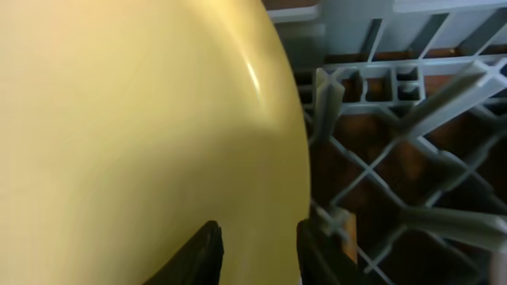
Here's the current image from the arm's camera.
### Find the gripper displacement, left-right and up-down in the camera view, that aligns it with the yellow plate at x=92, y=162. A rough figure will do. Reply in plain English.
In the wrist camera view, aligning the jaws with the yellow plate takes a move of 8 cm left and 1 cm up.

### if the hand moves 2 cm straight ahead, does it still fall short of the yellow plate
Yes.

